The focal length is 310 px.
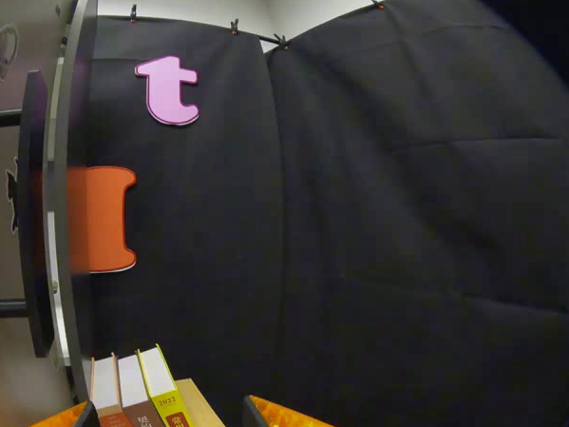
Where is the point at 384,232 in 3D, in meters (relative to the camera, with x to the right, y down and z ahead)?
(0.280, 0.046, 0.803)

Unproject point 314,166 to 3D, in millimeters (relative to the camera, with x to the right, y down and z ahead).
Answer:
(102, -163, 939)

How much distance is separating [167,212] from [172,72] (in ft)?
1.712

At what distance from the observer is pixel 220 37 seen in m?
0.953

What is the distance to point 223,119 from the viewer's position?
0.905m

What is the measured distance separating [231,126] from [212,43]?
0.403 meters

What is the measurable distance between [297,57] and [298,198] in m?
0.596

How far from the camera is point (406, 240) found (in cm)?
76.3

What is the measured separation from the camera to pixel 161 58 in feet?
2.672

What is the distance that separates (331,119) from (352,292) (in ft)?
1.897

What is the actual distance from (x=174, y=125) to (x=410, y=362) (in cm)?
100.9

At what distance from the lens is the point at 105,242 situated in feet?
2.267

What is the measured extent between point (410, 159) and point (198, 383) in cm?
99.9

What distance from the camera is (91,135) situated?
67.5cm

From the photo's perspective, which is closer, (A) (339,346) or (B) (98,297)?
(B) (98,297)

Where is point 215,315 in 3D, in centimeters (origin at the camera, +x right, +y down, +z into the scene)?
(-19.7, 34.6, 83.9)

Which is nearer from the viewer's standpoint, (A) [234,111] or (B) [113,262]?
(B) [113,262]

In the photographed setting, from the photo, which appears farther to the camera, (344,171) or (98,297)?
(344,171)

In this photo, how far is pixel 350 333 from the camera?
814 millimetres

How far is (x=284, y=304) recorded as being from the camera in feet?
3.099

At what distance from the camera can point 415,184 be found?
75.9cm
